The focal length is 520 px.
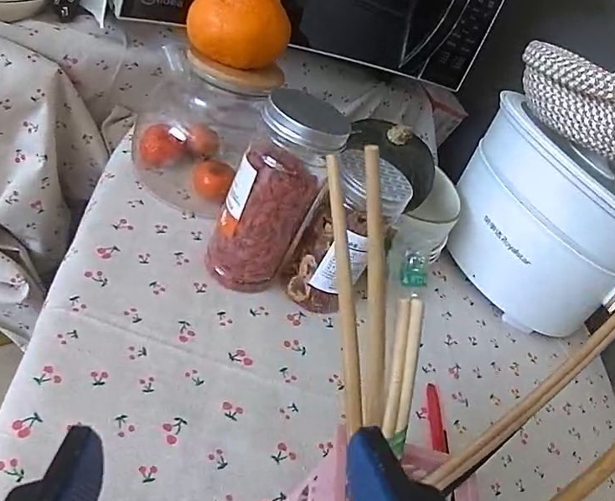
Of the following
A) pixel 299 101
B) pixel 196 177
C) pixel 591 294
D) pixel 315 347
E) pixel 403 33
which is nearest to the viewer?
pixel 299 101

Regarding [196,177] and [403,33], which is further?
[403,33]

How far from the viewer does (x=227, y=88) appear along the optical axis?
38.7cm

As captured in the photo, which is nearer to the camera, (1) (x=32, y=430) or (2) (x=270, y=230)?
(1) (x=32, y=430)

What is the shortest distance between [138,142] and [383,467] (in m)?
0.394

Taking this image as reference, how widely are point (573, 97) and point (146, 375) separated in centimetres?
45.3

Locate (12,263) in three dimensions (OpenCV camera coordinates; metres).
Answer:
(-0.318, 0.009, 0.497)

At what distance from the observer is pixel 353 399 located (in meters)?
0.200

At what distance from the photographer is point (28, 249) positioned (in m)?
0.518

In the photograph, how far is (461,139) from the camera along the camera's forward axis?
2.693ft

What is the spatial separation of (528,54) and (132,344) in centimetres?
46.6

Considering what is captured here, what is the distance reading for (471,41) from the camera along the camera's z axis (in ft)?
1.972

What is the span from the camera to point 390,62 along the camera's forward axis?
0.590m

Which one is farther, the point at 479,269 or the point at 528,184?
the point at 479,269

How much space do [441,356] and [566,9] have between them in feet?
1.952

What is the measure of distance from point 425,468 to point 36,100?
434 millimetres

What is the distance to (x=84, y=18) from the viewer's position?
18.80 inches

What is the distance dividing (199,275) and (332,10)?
323mm

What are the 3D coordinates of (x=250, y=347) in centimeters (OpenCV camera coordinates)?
(-3.9, 6.7, 35.3)

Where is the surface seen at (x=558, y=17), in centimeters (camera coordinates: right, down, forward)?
(40.1, -36.6, 67.8)

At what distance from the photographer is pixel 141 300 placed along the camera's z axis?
0.342 metres

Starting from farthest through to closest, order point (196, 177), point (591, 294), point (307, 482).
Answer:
point (591, 294) > point (196, 177) > point (307, 482)

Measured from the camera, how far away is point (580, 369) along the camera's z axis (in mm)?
195
